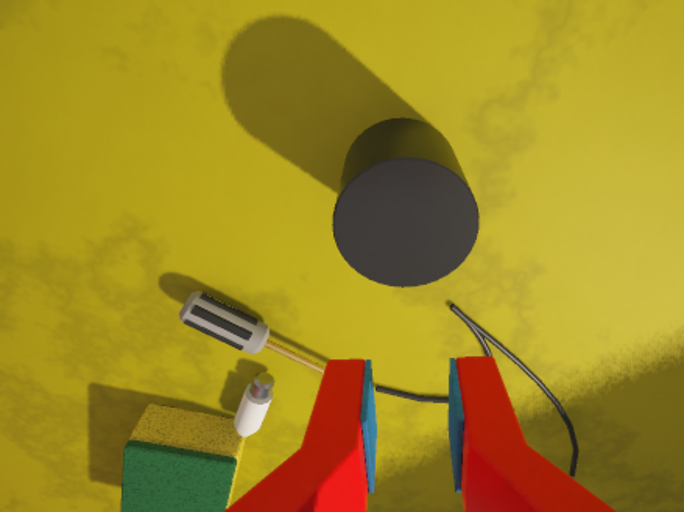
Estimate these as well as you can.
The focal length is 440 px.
the cylinder at column 404, row 206 camera distance: 170 millimetres
depth of the plug at column 254, row 403: 297 millimetres
viewer distance to the screwdriver at column 234, row 327: 265 millimetres
the sponge at column 176, row 473 vs point column 243, row 98 depth delta: 98 millimetres
point column 390, row 347 distance from lens: 289 millimetres
point column 61, row 336 depth value: 302 millimetres
the plug at column 254, row 403 → the sponge at column 176, row 473 length: 70 millimetres
point column 279, row 257 to the screwdriver at column 234, row 327 straight line: 47 millimetres
